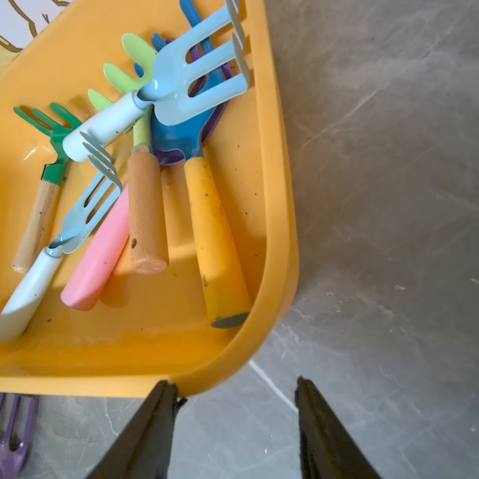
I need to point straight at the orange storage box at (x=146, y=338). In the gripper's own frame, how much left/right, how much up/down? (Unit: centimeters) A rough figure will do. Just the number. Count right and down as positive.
(-6, 5)
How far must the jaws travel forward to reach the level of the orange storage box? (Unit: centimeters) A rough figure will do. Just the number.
7
